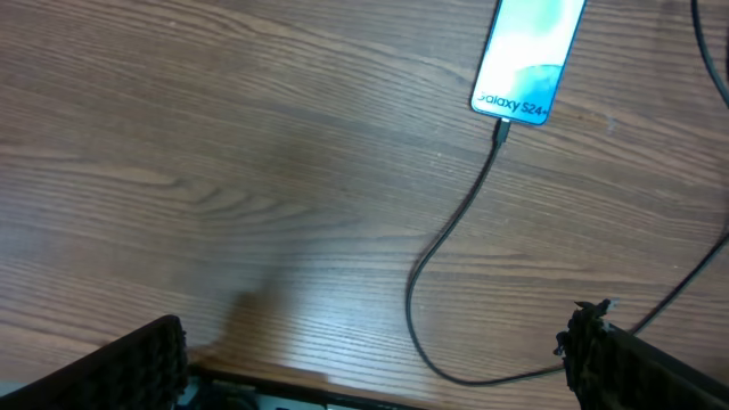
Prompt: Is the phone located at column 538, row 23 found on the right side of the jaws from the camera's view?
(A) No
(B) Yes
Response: (B)

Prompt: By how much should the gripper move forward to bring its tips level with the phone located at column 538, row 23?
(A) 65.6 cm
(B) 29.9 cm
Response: (B)

